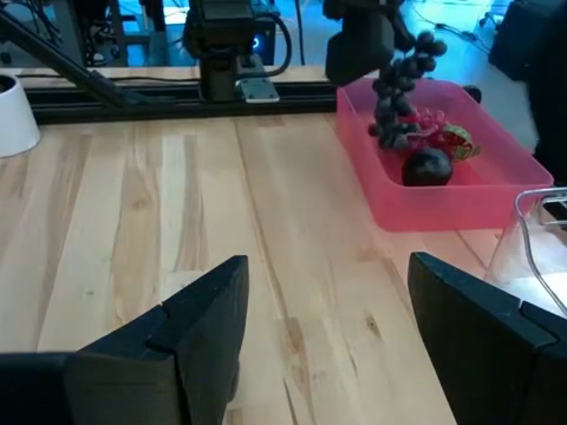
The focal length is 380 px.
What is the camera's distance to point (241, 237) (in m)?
0.391

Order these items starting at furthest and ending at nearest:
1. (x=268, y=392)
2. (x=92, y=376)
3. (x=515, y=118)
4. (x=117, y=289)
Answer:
1. (x=515, y=118)
2. (x=117, y=289)
3. (x=268, y=392)
4. (x=92, y=376)

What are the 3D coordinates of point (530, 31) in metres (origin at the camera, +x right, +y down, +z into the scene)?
(1.942, -1.424, 2.904)

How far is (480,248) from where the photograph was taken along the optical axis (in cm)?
40.0

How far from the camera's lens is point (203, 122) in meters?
0.558

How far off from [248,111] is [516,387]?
551mm

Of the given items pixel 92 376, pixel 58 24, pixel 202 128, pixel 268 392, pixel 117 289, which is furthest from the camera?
pixel 58 24

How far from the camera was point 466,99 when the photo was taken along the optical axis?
539 mm

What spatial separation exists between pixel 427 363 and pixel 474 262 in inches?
5.29

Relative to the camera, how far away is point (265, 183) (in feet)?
1.509

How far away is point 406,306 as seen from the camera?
0.340m

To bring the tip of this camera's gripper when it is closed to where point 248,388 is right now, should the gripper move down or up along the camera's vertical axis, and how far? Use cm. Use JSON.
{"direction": "down", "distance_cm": 11.0}

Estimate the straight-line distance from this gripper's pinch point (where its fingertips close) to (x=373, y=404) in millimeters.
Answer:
212

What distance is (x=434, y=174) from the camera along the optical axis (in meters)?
0.422

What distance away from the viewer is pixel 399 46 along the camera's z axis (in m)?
0.400

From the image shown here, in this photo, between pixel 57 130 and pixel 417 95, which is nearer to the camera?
pixel 57 130

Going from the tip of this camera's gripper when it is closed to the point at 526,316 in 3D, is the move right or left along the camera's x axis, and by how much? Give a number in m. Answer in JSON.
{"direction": "right", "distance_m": 0.028}

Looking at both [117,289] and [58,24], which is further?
[58,24]

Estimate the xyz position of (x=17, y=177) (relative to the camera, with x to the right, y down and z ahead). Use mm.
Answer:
(-297, -39, 440)

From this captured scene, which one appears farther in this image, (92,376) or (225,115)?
(225,115)

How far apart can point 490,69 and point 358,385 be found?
11.994 ft

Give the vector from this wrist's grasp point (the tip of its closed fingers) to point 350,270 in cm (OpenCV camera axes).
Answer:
(4.8, 3.8, 25.8)

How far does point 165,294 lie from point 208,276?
0.865 ft

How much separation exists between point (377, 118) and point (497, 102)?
9.081 ft

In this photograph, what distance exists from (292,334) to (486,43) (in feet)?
13.620

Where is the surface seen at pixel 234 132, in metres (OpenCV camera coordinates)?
(-0.068, -0.111, 0.541)

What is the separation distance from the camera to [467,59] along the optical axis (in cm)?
334.7
